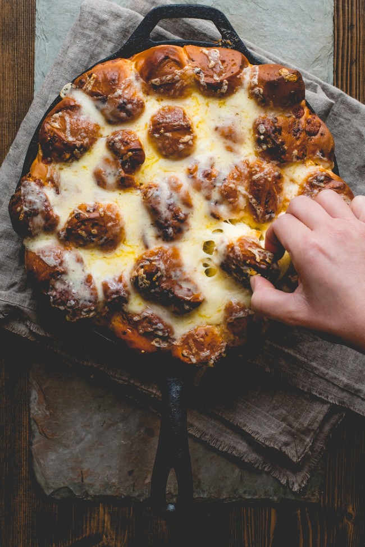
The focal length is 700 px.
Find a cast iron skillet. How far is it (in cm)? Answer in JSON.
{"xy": [175, 369], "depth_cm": 64.4}
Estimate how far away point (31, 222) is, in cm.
63.3
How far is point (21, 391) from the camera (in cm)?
78.1
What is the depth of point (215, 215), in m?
0.633
